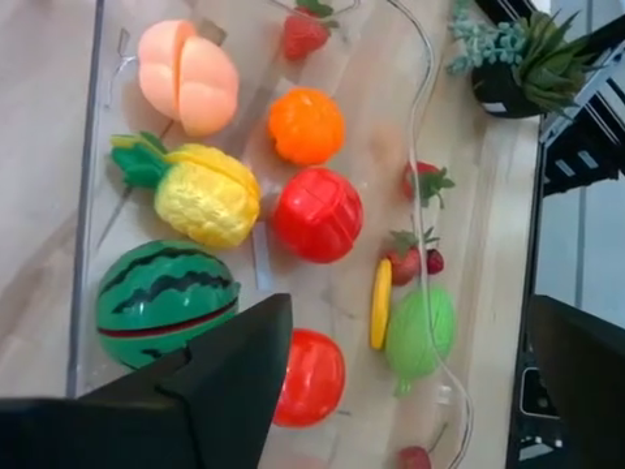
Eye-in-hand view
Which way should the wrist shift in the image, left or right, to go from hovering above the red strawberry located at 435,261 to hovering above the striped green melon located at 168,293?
left
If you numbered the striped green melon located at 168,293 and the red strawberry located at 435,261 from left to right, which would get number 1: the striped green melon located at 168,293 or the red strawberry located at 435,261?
the striped green melon
